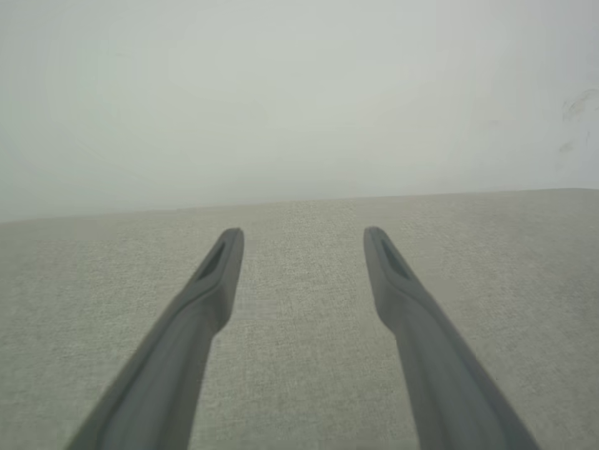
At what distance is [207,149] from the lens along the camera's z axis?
516 millimetres

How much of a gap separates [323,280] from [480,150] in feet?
1.697

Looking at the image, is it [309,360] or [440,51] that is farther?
[440,51]

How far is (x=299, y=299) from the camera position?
0.254 m

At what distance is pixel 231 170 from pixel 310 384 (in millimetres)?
418

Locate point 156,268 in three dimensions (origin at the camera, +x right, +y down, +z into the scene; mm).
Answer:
(-131, 39, 287)

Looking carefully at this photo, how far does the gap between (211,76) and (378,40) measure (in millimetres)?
264

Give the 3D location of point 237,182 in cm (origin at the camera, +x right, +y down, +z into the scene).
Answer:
(-11.2, -7.8, 55.6)

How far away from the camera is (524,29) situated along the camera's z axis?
48.7 centimetres

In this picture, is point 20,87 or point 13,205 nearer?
point 20,87

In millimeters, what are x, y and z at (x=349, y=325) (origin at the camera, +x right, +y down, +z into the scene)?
(38, 75, 233)

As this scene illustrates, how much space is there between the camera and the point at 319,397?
189 mm

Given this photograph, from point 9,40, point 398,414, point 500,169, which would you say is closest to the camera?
point 398,414

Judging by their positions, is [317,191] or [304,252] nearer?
[304,252]

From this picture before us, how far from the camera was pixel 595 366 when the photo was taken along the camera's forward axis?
20.2 cm

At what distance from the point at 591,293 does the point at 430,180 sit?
0.392 m

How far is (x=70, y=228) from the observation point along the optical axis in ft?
1.168

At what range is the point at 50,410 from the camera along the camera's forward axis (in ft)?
0.589

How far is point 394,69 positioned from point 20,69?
0.550 m

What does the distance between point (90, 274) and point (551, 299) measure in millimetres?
409

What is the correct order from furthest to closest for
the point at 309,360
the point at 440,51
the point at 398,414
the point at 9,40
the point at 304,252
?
the point at 440,51 → the point at 9,40 → the point at 304,252 → the point at 309,360 → the point at 398,414

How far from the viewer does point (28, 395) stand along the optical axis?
7.33 inches

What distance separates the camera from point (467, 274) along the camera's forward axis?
11.06 inches
